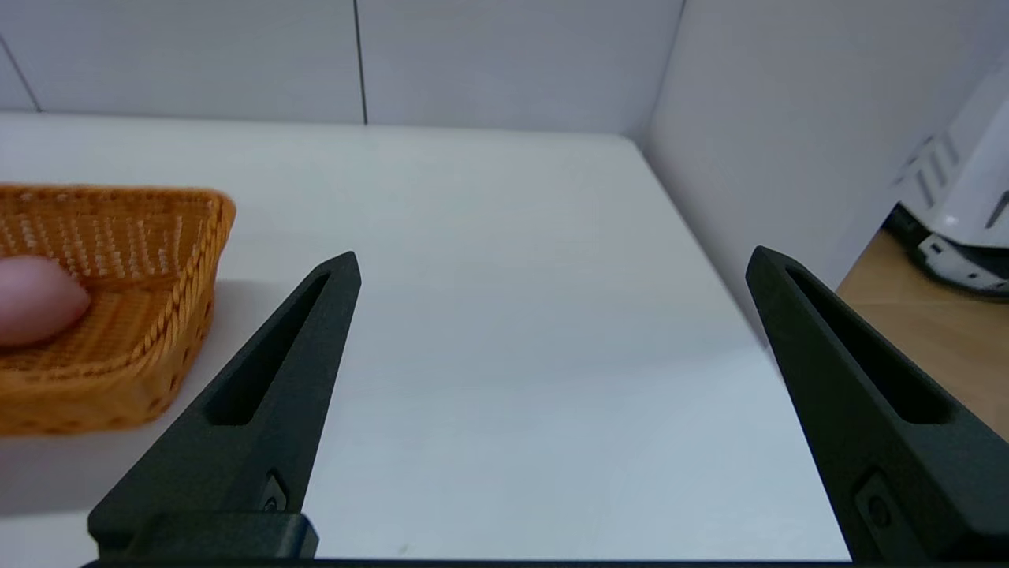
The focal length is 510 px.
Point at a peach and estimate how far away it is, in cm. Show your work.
Pixel: (35, 299)
Endpoints: (44, 258), (44, 340)
Span in pixels = 340 - 258 = 82 px
True span ≈ 5.9 cm
Depth = focal length · true span / span in pixels = 510 · 5.9 / 82 = 36.7 cm
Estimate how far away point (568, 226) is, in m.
0.569
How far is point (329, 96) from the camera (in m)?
0.675
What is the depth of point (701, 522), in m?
0.320
